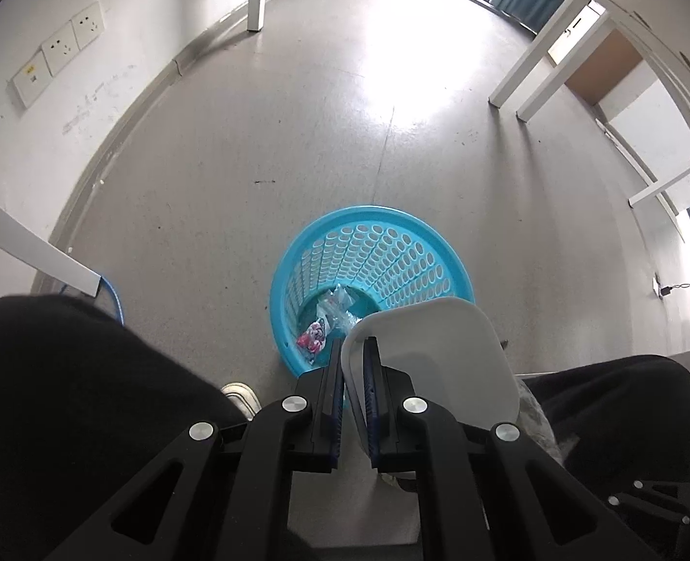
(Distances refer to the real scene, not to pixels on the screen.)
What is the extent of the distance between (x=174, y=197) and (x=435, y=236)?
571 millimetres

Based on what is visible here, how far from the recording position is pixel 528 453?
0.054 meters

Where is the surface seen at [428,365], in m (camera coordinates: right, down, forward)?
(0.032, 0.033, 0.108)

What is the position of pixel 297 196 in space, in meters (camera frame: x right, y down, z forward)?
(-0.109, -0.190, 0.658)

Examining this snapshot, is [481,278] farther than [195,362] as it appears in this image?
Yes

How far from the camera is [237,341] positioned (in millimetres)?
544

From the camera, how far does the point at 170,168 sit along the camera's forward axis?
1.997 feet

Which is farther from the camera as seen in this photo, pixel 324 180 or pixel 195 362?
pixel 324 180

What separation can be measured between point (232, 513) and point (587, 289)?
1.166 meters

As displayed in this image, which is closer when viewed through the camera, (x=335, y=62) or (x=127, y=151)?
(x=127, y=151)

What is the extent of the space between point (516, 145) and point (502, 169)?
20.1 cm

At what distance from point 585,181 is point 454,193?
2.918 feet

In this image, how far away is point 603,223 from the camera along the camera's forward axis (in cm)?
96.2

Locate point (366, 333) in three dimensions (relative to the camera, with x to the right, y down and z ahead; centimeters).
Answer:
(0.8, 2.0, 11.1)

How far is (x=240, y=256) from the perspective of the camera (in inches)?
23.30

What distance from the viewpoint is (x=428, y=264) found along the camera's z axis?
0.442 m

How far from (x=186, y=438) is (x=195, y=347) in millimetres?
530

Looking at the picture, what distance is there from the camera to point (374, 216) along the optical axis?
0.400 metres

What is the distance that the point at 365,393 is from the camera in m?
0.091

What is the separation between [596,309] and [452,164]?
0.745m

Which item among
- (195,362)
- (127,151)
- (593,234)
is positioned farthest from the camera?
(593,234)

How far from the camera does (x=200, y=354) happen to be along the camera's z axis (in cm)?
52.0

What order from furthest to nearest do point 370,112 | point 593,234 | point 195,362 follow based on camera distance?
point 593,234 > point 370,112 > point 195,362
